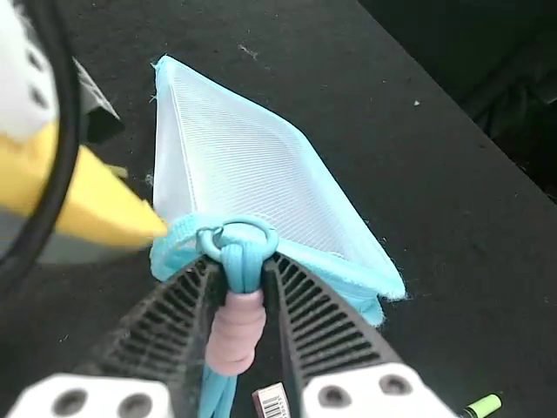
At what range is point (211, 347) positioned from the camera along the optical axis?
0.127 m

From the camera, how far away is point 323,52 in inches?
17.25

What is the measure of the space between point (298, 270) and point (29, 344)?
19.1cm

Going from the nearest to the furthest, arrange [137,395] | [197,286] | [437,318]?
[137,395] < [197,286] < [437,318]

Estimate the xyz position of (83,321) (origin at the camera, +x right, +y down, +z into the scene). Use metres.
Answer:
(-0.114, 0.071, 0.237)

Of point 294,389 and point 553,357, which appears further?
point 553,357

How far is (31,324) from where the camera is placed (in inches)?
9.04

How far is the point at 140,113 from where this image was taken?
332 millimetres

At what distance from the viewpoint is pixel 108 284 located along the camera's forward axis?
25.3cm

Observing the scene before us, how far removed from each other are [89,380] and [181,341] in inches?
0.79

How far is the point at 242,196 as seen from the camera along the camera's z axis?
25.3 cm

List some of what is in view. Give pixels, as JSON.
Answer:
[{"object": "ring", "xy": [237, 233]}]

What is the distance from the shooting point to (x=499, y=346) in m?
0.299

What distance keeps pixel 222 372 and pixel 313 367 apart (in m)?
0.059

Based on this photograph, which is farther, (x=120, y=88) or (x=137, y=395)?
(x=120, y=88)

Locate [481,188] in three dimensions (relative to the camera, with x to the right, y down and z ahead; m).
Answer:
(0.204, -0.014, 0.389)

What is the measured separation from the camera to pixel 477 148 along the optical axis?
1.380ft

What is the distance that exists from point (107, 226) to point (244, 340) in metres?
0.058
